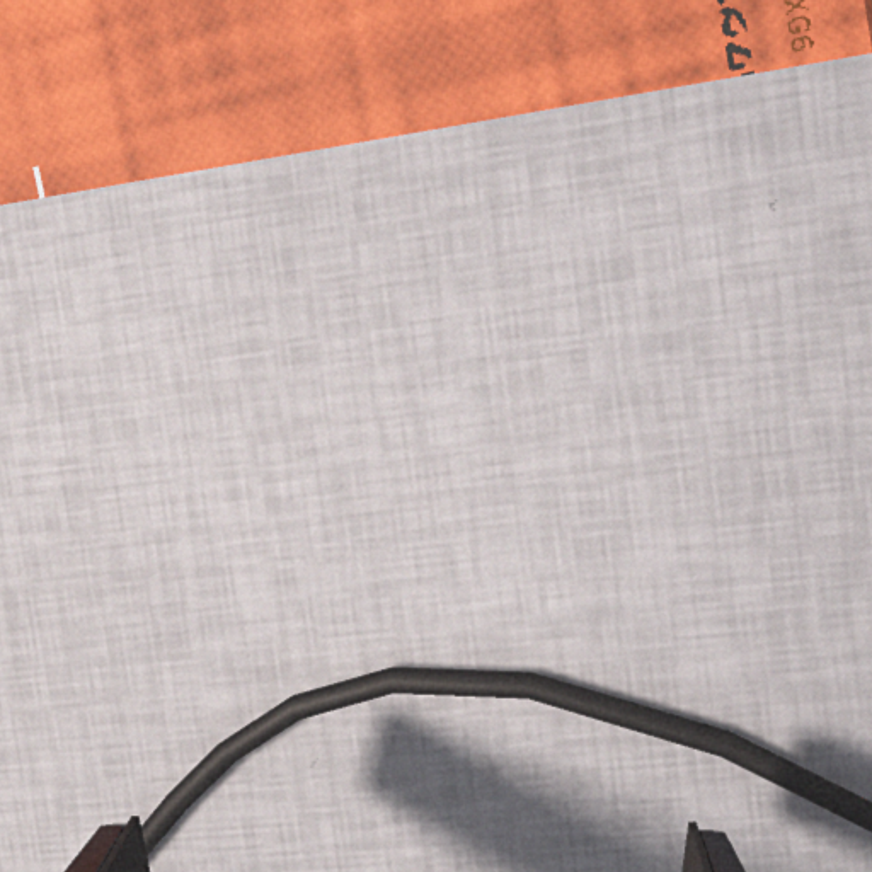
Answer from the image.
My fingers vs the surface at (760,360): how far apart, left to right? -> right by 5.6 centimeters
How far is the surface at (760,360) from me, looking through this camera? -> approximately 12.8 centimeters
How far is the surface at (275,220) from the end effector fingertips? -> approximately 10.8 centimeters
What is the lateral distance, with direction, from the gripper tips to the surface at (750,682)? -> right by 5.6 centimeters
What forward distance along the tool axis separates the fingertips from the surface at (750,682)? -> approximately 3.2 centimeters
